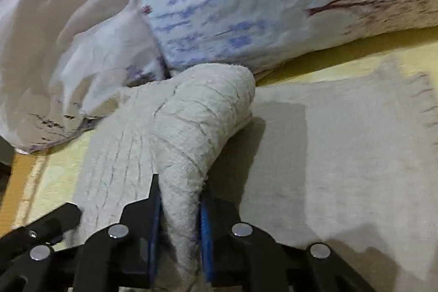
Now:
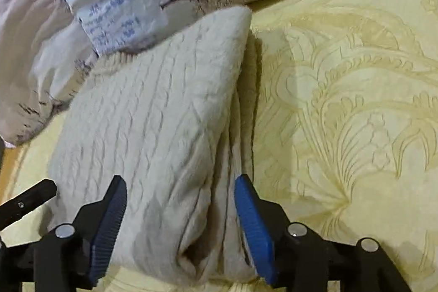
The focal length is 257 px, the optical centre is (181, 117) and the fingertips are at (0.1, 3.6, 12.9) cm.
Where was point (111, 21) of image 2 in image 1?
[210, 17]
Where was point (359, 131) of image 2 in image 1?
out of view
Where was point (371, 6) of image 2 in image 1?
out of view
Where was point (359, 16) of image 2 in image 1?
out of view
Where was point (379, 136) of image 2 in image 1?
out of view
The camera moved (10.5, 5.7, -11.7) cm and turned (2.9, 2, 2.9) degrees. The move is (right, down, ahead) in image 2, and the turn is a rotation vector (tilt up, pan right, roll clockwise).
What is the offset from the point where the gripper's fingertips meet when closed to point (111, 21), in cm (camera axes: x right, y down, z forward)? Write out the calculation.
Match in image 1: (210, 17)
Lens distortion: too large to triangulate
Estimated depth ≈ 31.2 cm
Right of the camera ≈ -9.2 cm
Down from the camera ≈ -12.7 cm
From the fingertips = (right, down, depth) − fingertips = (-9.2, -12.7, 31.2) − (0.1, 3.6, 12.9) = (-9.3, -16.3, 18.3) cm
Between the fingers? no
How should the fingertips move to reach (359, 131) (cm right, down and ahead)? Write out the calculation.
Match in image 1: out of view, so can't triangulate
Estimated depth ≈ 13.4 cm
Right of the camera ≈ 11.3 cm
Down from the camera ≈ 0.8 cm
From the fingertips = (right, down, depth) − fingertips = (11.3, 0.8, 13.4) − (0.1, 3.6, 12.9) = (11.2, -2.8, 0.5) cm
Between the fingers? no
